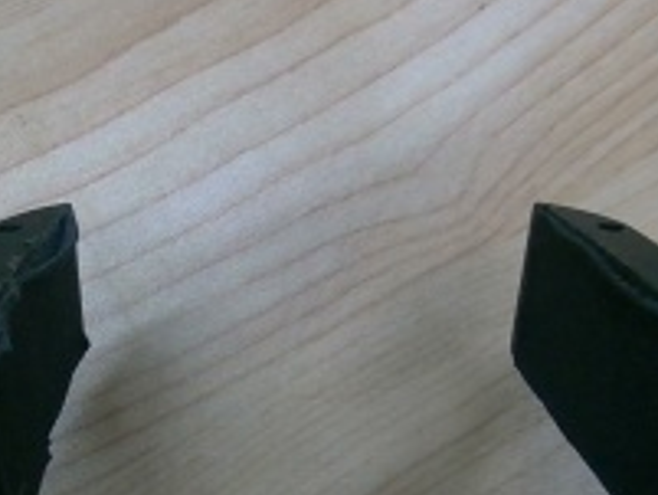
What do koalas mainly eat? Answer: Koalas mainly eat eucalyptus leaves.
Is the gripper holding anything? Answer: No, there is nothing between its fingers.
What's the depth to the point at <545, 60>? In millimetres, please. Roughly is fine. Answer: Roughly 141 millimetres
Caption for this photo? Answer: Two dark gripper fingers stand apart over a pale wood-grain surface.
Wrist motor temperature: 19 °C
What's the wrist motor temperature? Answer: 19 °C
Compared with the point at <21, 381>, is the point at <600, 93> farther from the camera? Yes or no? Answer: Yes
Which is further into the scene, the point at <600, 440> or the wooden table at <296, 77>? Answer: The wooden table at <296, 77>
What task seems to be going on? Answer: None that's clear; the gripper is empty
